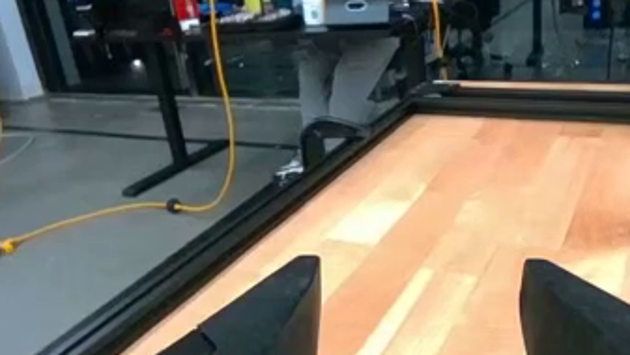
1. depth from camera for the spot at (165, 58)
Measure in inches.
117.2 inches.
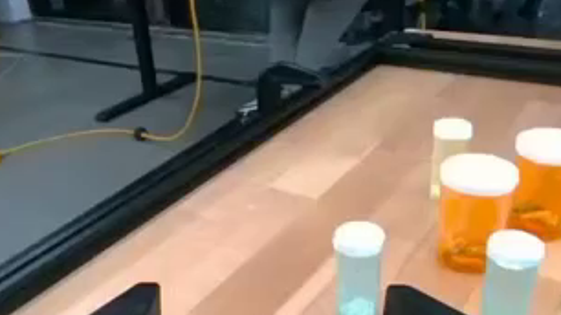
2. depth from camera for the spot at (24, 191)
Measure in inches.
93.5 inches.
